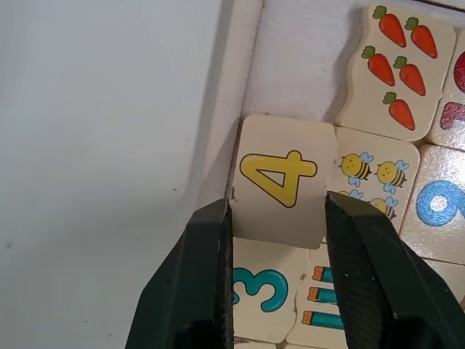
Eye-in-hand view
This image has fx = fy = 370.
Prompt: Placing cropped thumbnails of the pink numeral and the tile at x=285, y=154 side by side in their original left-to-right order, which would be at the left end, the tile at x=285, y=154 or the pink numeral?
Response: the tile

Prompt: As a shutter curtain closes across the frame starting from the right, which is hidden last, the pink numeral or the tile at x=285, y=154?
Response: the tile

